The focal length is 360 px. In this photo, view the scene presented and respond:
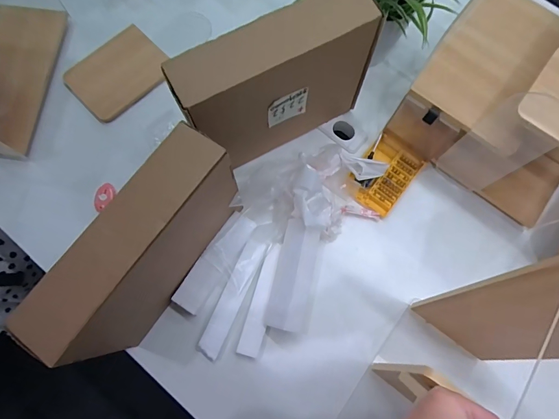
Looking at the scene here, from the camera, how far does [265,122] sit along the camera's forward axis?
631 mm

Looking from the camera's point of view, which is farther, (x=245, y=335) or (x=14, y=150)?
(x=14, y=150)

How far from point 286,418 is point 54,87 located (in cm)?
78.5

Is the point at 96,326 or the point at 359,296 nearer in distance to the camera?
the point at 96,326

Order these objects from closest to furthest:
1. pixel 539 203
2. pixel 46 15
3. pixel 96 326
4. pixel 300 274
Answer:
pixel 96 326
pixel 300 274
pixel 539 203
pixel 46 15

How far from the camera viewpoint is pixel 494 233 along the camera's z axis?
2.369ft

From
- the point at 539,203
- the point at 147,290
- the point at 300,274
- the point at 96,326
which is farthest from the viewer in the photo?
the point at 539,203

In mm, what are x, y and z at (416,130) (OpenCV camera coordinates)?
(282, -163, 740)

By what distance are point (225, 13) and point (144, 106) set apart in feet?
1.060

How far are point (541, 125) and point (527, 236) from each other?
29.9cm

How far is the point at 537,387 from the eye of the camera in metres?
0.649

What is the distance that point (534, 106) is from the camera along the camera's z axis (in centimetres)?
51.1

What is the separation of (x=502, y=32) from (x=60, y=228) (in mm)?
1015

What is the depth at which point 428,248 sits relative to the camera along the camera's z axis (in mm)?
720

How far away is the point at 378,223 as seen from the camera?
28.54 inches

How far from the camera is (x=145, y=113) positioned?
756 mm

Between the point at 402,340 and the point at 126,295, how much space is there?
49.4 centimetres

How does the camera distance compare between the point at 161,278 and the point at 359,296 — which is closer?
the point at 161,278

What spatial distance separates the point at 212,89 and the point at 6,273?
86.8cm

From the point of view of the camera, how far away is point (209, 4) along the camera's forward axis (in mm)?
849

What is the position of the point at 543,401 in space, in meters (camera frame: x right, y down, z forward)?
(0.473, 0.344, 0.644)

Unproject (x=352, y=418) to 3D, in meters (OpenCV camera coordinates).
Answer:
(0.128, 0.367, 0.634)

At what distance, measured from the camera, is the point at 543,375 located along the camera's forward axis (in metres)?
0.654
